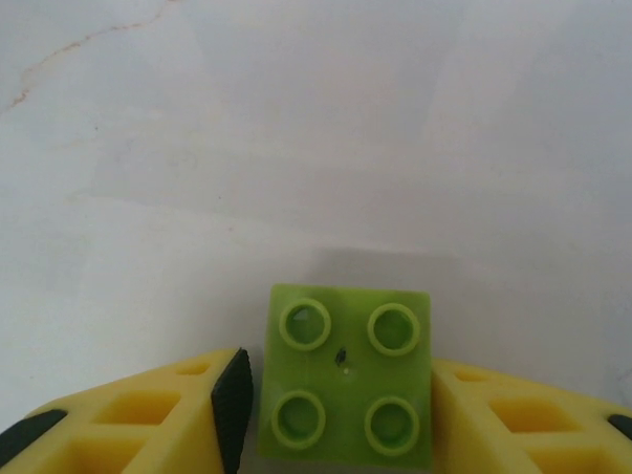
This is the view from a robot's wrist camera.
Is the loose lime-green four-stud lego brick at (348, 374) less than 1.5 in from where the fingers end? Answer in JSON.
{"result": true}
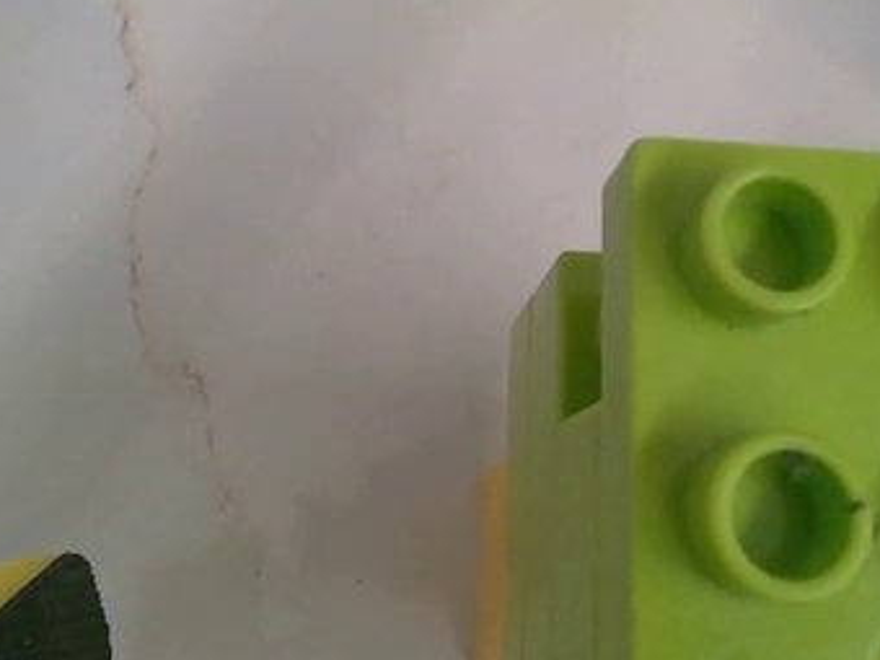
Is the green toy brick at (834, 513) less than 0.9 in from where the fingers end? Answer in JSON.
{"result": false}
